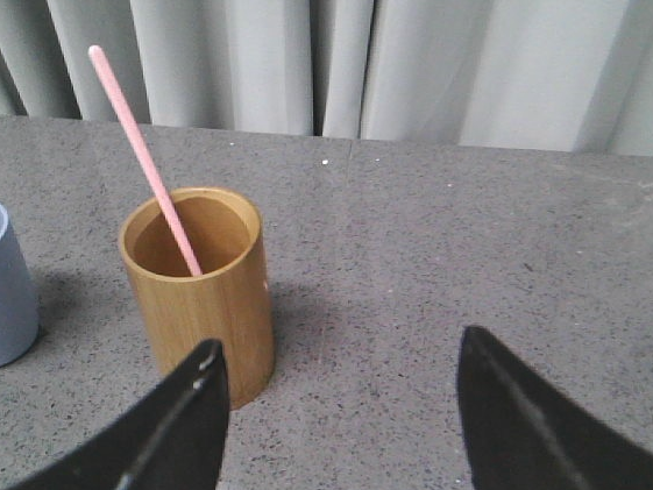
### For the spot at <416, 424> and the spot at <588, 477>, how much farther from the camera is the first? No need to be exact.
Depth difference is 0.32 m.

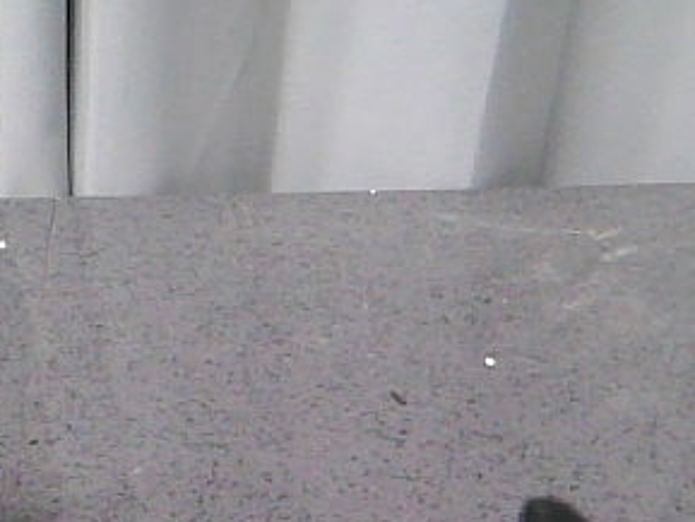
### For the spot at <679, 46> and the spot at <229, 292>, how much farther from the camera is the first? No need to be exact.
Depth difference is 0.10 m.

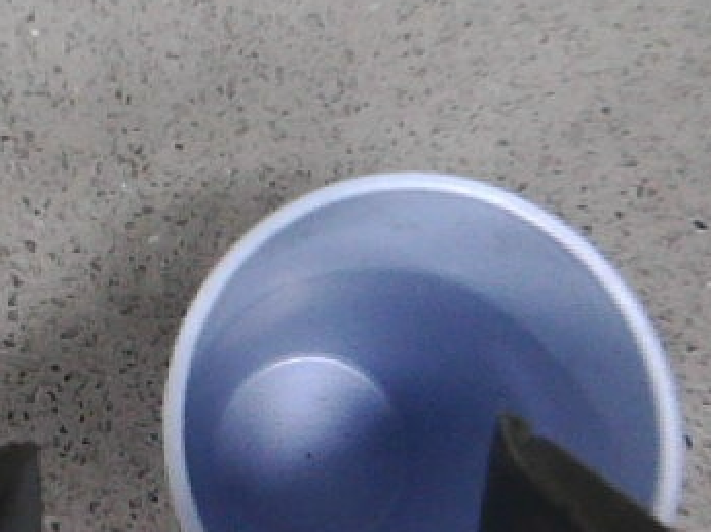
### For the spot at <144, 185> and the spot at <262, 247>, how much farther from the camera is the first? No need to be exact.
Depth difference is 0.10 m.

